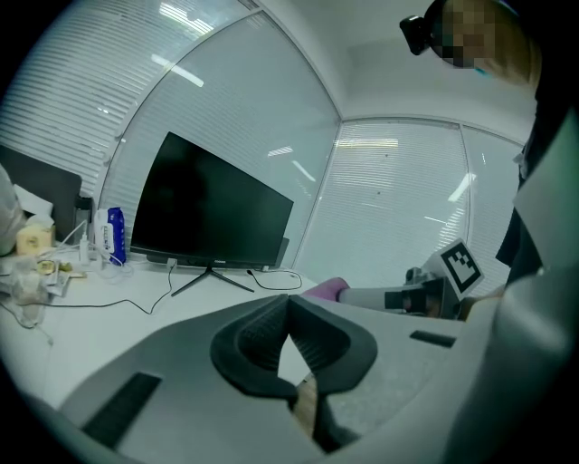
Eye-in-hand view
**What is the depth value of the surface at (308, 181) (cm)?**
104.0cm.

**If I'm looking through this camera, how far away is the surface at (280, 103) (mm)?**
655mm.

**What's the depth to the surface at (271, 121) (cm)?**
65.9cm.

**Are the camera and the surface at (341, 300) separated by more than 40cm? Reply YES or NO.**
NO.

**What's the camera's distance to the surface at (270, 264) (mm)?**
701mm.

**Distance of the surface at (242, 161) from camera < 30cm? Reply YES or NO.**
NO.

